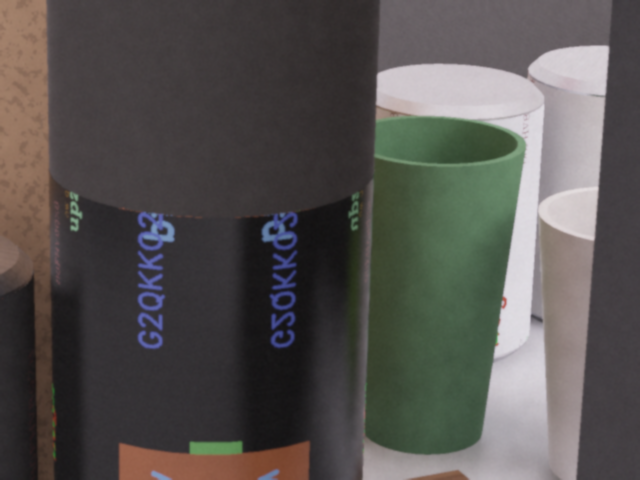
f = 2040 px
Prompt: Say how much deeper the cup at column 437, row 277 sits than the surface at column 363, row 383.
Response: 154 millimeters

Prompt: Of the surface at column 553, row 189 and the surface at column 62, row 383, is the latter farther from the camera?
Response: Nope

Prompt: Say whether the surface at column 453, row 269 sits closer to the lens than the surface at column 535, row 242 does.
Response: Yep

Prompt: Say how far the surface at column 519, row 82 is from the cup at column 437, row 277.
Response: 139 millimeters

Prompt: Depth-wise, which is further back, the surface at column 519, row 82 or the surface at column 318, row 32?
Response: The surface at column 519, row 82

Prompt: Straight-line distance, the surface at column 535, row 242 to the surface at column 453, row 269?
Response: 154 millimeters

